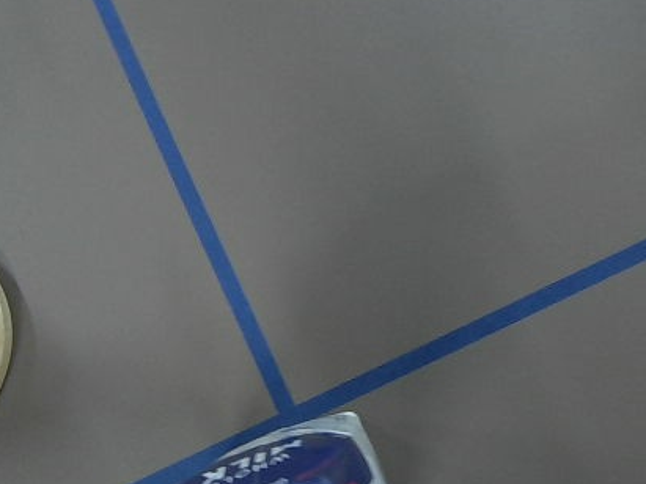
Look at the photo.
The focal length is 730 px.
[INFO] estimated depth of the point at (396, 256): 40 centimetres
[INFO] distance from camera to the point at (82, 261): 40 centimetres
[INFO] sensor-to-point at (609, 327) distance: 38 centimetres
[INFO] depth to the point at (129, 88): 42 centimetres
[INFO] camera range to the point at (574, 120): 40 centimetres
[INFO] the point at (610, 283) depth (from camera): 39 centimetres
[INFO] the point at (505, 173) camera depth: 40 centimetres
